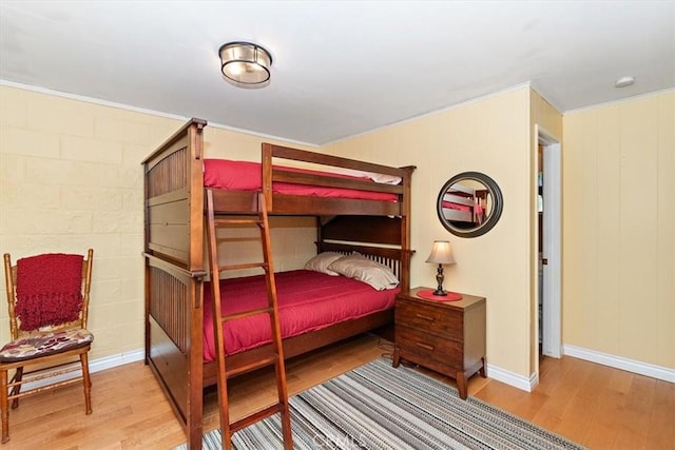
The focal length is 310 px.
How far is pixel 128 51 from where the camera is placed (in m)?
1.99

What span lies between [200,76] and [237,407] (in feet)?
8.05

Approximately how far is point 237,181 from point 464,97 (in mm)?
2092

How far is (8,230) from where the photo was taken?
2439mm

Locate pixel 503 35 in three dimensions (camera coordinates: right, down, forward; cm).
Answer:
(99, -113, 183)

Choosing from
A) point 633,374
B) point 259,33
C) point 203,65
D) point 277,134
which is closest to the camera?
point 259,33

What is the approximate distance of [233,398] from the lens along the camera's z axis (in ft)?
7.62

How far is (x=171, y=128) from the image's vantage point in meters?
3.18

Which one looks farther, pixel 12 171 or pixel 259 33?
pixel 12 171

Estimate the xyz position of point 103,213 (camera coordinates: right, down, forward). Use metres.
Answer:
(-2.14, -0.11, 2.83)

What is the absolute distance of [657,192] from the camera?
8.66ft

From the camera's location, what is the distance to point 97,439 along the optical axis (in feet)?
6.21

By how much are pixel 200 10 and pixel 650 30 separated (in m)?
2.50

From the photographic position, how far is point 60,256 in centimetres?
249

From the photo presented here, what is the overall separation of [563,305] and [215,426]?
333 cm

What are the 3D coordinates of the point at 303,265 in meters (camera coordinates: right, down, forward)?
(-0.48, 0.56, 4.30)

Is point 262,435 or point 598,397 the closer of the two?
point 262,435

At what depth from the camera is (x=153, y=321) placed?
9.01ft

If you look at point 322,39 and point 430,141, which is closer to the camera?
point 322,39

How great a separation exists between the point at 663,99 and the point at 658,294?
1644 millimetres

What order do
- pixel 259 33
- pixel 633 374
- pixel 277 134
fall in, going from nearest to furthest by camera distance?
pixel 259 33
pixel 633 374
pixel 277 134

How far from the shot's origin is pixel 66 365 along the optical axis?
8.53ft

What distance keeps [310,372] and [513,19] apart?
290 cm
